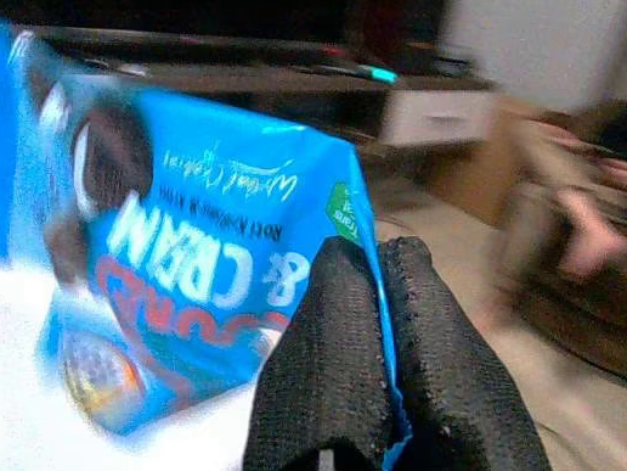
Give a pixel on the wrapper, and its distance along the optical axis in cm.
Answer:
(176,237), 13.7 cm

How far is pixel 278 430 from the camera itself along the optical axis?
58 millimetres

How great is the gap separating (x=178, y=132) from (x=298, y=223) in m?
0.044

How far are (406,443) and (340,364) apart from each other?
0.013 m

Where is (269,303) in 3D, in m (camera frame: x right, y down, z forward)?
(-0.011, 0.017, 0.125)

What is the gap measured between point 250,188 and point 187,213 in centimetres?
2.3

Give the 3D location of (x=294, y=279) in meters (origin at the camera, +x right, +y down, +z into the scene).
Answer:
(-0.004, 0.011, 0.119)

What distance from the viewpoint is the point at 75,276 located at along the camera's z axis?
0.164 meters

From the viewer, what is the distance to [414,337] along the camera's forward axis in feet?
0.215

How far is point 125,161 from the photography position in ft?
0.474

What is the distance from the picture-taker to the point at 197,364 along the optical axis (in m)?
0.139

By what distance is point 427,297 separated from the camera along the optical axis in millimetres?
72

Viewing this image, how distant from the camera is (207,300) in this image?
13.4 cm

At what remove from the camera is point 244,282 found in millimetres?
128

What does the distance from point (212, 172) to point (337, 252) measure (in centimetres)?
5.3

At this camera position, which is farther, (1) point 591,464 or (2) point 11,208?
(1) point 591,464

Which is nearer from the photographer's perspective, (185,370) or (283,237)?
(283,237)

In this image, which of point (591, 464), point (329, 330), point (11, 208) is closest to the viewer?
point (329, 330)
